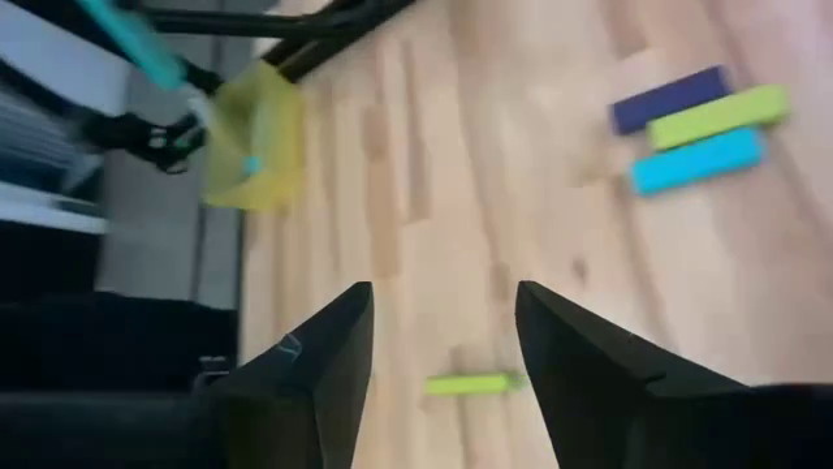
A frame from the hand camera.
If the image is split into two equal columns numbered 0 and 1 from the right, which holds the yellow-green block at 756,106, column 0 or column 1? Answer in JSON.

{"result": "column 0"}

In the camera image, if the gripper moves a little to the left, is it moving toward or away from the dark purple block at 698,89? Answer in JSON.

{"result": "away from"}

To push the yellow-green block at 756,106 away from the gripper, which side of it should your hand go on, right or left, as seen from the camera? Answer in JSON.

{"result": "left"}

